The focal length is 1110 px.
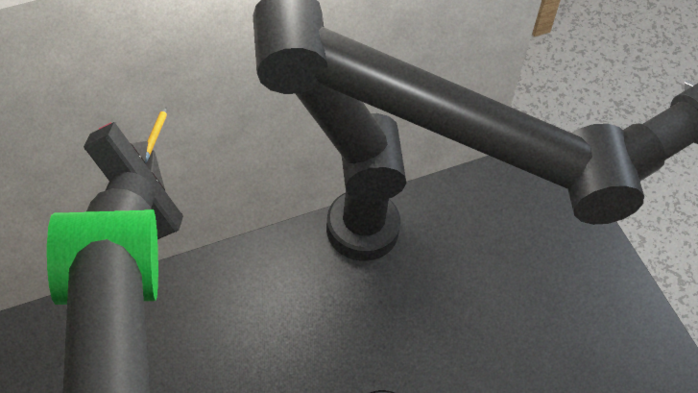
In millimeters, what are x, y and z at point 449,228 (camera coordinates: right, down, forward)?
(144, 45, 1594)

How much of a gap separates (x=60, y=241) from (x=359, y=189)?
477 mm

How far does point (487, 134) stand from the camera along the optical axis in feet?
4.014

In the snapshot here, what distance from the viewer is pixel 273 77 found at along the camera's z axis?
121.5cm

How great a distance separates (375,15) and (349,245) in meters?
0.317

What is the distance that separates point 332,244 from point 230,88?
10.15 inches

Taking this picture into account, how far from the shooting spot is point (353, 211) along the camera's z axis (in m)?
1.496

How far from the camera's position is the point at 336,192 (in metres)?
1.861

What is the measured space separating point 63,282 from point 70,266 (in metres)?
0.018

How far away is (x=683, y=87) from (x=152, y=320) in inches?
62.73

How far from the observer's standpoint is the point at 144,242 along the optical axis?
104.2cm

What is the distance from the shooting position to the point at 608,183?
120.8 cm

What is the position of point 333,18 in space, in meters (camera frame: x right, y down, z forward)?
(-0.021, -0.239, 1.494)

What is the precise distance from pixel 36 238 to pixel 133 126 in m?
0.257

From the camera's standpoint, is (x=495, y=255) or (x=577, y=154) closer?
(x=577, y=154)

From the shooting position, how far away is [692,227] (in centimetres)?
239.4

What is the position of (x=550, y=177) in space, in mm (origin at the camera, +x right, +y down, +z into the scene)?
(225, -21, 1243)

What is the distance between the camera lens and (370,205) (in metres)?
1.472

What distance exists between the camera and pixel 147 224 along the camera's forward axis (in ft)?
3.452
